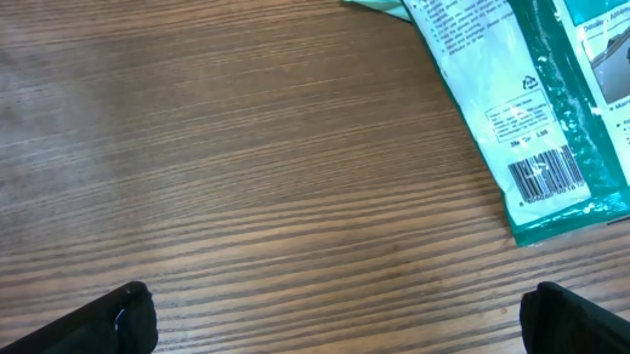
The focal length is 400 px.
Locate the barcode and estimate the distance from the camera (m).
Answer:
(548, 172), 0.226 m

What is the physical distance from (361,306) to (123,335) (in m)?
0.192

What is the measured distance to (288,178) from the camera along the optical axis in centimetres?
25.7

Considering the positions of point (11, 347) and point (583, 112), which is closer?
point (11, 347)

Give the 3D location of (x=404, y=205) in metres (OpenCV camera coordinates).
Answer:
(0.061, 0.019, 0.262)

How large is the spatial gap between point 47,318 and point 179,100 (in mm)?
151

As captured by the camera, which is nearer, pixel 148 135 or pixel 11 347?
pixel 11 347

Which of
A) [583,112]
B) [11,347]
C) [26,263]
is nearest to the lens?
[11,347]

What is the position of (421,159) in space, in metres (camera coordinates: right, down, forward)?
(0.073, -0.012, 0.263)

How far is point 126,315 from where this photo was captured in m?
0.089

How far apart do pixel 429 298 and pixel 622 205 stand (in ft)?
0.432

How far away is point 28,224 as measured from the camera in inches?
9.73

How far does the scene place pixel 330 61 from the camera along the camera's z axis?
26.0 cm

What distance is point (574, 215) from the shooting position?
23.2 centimetres

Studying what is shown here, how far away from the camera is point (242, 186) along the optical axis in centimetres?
25.5

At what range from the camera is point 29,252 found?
247mm

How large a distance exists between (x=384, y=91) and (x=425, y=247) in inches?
4.30

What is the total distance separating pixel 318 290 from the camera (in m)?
0.257
